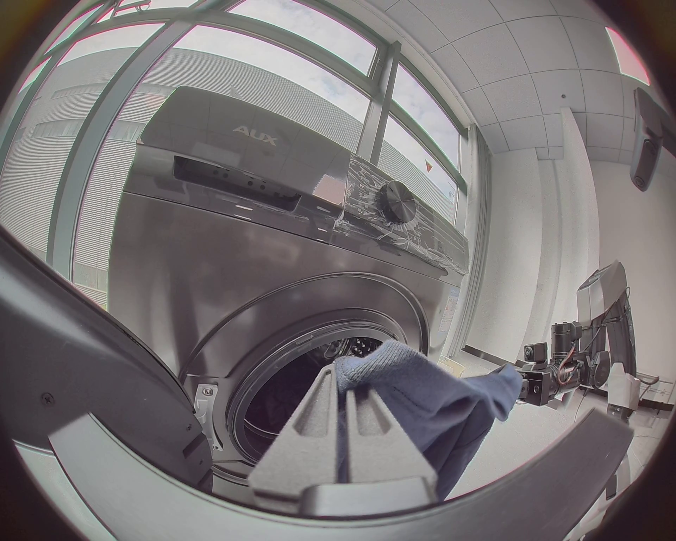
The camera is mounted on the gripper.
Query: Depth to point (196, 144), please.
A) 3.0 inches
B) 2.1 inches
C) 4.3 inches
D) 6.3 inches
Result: C) 4.3 inches
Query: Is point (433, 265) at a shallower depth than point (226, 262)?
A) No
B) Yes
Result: A) No
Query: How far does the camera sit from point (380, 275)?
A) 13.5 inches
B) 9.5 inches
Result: B) 9.5 inches
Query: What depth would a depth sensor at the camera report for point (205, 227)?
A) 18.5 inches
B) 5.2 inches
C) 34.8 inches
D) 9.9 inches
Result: B) 5.2 inches
